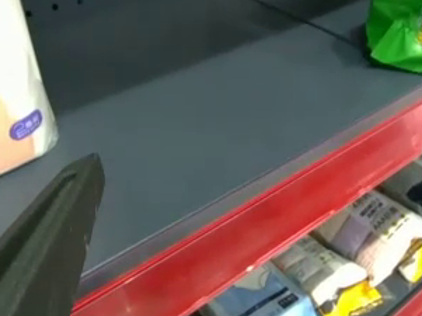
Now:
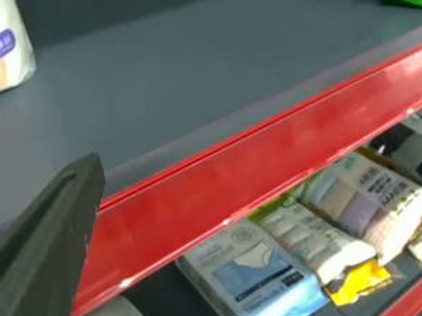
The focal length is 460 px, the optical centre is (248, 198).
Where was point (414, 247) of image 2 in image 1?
[404, 269]
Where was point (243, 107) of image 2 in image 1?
[243, 182]
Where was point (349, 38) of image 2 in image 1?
[338, 107]
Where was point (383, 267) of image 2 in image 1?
[374, 288]
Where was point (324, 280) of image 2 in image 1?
[318, 301]
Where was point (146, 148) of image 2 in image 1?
[159, 223]
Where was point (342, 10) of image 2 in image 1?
[333, 74]
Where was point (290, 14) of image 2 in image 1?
[286, 79]
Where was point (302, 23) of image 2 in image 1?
[296, 89]
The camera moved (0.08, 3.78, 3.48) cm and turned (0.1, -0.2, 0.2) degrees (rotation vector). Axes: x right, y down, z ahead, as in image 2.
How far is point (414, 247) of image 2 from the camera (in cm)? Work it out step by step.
Same point in image 1: (404, 269)
Lens distortion: small
With the camera's turn undone = (404, 269) rotated by (-0.1, 0.2, -0.2) degrees = (406, 269)
Parallax in y = 269 - 247 = 22 px
Pixels from centre = 269 - 198 = 71 px
Depth = (focal length × move down - pixels from centre × move ahead) / parallax = (460 × 3.78 - 71 × 3.48) / 22 = (1738.8 - 247.08) / 22 = 1491.72 / 22 = 67.8 cm
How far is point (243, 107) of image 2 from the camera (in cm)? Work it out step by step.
Same point in image 1: (243, 182)
Lens distortion: small
With the camera's turn undone = (243, 182) rotated by (-0.1, 0.2, -0.2) degrees = (245, 183)
Parallax in y = 183 - 107 = 76 px
Pixels from centre = 183 - 198 = -15 px
Depth = (focal length × move down - pixels from centre × move ahead) / parallax = (460 × 3.78 - (-15) × 3.48) / 76 = (1738.8 - (-52.2)) / 76 = 1791 / 76 = 23.6 cm
